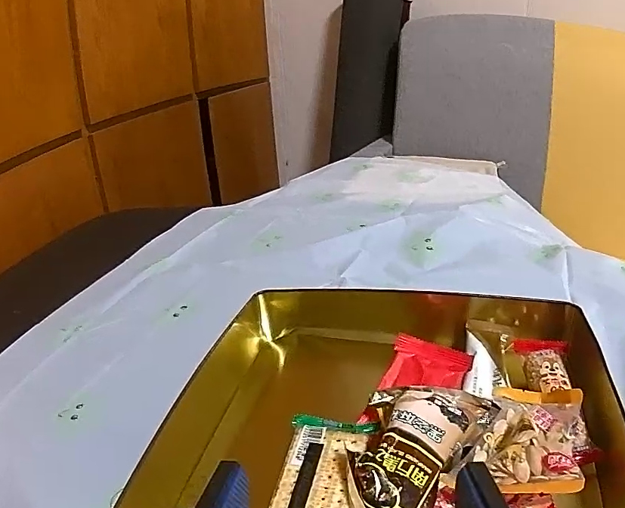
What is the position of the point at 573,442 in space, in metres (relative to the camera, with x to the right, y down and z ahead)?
(0.160, 0.110, 0.234)

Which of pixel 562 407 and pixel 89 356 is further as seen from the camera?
pixel 89 356

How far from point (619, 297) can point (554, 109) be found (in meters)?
0.656

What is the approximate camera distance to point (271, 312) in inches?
15.78

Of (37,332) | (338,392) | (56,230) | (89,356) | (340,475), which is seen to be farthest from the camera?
(56,230)

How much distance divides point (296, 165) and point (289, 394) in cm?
131.6

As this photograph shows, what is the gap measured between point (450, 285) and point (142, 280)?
0.362 m

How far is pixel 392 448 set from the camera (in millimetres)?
228

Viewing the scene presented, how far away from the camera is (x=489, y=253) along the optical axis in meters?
0.508

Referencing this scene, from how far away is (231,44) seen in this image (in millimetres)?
1266

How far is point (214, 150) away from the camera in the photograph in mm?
1276

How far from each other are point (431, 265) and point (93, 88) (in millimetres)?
782

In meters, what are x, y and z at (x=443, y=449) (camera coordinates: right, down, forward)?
(0.072, 0.106, 0.231)

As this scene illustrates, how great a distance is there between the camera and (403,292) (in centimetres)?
36.6

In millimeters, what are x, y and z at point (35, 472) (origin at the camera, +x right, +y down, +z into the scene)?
(-223, 157, 288)

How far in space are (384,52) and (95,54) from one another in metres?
0.711

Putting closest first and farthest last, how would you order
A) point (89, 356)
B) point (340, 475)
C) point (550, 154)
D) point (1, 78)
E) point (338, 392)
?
point (340, 475)
point (338, 392)
point (89, 356)
point (1, 78)
point (550, 154)

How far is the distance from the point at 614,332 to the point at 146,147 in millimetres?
1004

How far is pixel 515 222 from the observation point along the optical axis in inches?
22.78

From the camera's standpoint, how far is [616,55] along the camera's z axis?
0.821 m

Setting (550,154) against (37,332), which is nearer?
(37,332)

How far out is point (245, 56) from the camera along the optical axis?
1.343 meters

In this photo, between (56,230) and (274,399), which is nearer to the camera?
(274,399)
